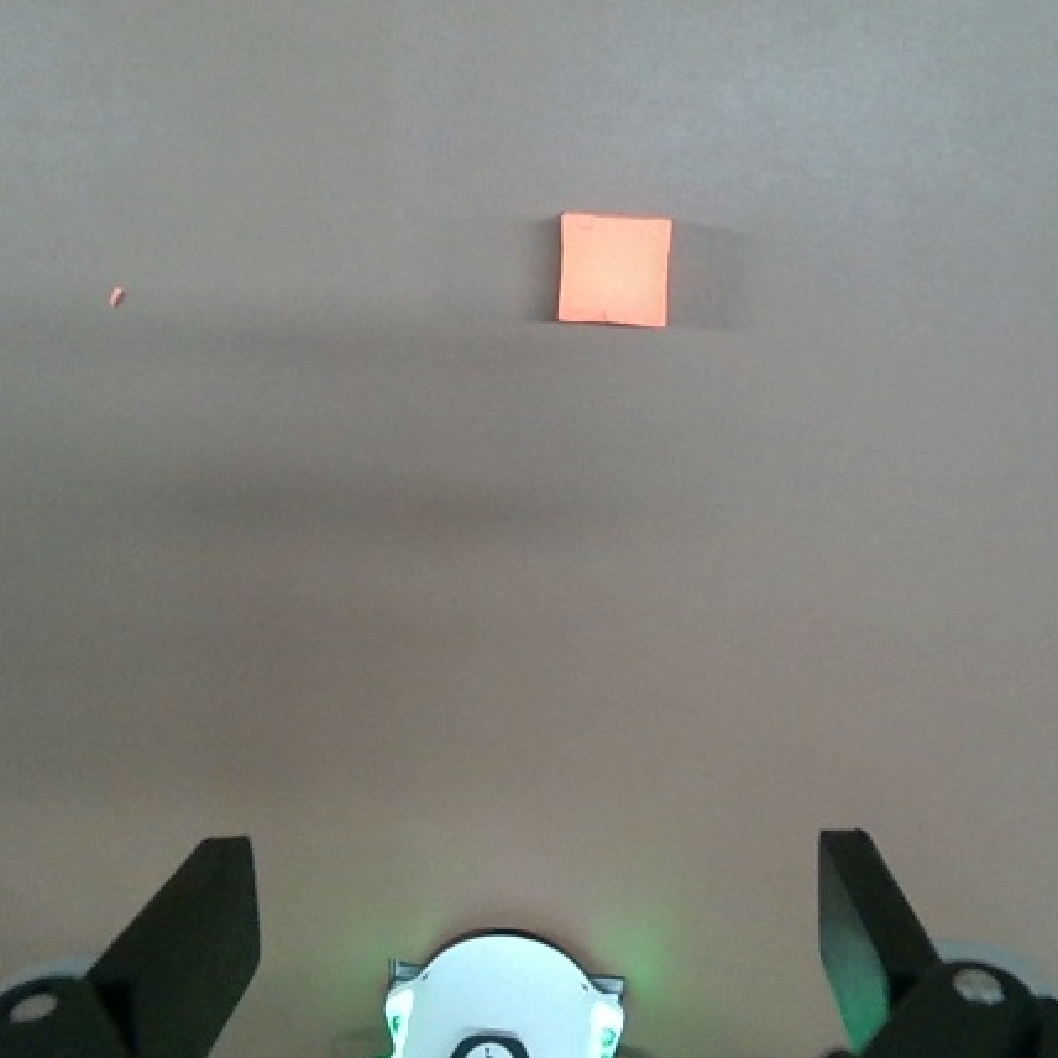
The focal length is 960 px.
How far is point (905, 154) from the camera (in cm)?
56.9
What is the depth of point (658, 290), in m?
0.54
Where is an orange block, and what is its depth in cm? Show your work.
Location: (614, 253)
Endpoints: (611, 321), (617, 215)
Apparent span = sqrt((617 - 611)^2 + (321 - 215)^2) = 106 px
True span ≈ 5.8 cm
Distance = focal length * true span / apparent span = 960 * 5.8 / 106 = 52.5 cm
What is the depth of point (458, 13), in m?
0.55
